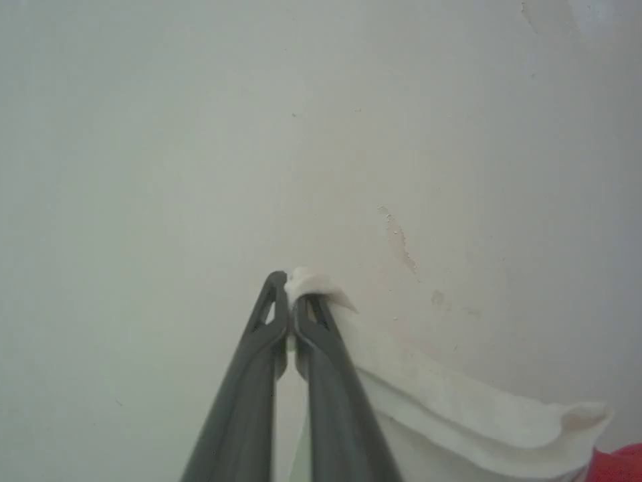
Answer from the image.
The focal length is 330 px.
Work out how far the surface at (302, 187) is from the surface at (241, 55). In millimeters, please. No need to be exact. 155 mm.
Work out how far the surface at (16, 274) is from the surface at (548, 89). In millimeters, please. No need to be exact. 619 mm.
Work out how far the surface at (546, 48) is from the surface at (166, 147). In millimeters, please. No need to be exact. 466 mm.
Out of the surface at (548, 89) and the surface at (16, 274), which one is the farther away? The surface at (548, 89).
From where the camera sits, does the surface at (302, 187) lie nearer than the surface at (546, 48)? Yes.
